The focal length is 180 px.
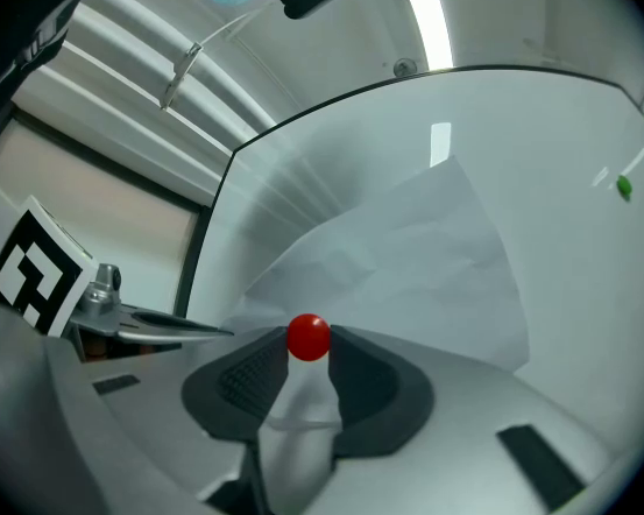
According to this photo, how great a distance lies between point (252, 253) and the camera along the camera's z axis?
0.306 meters

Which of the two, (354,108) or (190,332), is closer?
(190,332)

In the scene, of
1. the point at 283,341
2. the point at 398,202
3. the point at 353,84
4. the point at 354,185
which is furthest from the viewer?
the point at 353,84

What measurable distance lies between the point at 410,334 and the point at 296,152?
0.368m

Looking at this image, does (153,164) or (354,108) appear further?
(153,164)

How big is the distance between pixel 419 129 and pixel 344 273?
23.8 centimetres

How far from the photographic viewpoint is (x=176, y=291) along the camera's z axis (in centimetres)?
102.7

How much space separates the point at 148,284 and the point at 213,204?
998 millimetres

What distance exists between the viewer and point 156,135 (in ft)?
1.928

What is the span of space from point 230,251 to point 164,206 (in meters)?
1.122

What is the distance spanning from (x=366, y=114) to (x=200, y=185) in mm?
1080

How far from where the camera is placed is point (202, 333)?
117mm

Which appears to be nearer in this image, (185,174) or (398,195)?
(398,195)

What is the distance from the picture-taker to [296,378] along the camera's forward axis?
0.650ft

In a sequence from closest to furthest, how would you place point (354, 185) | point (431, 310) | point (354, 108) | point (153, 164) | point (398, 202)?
point (431, 310), point (398, 202), point (354, 185), point (354, 108), point (153, 164)

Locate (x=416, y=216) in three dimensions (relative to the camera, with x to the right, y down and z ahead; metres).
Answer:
(0.110, -0.046, 0.188)

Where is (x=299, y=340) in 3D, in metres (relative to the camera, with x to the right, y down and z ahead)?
(-0.014, 0.055, 0.110)

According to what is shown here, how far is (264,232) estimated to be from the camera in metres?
0.304

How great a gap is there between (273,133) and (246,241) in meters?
0.323

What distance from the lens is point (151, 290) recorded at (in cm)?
88.0

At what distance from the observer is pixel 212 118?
1.935 ft

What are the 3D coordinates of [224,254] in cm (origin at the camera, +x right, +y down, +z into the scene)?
(-21.3, -0.3, 35.1)

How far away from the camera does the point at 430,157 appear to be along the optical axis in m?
0.191
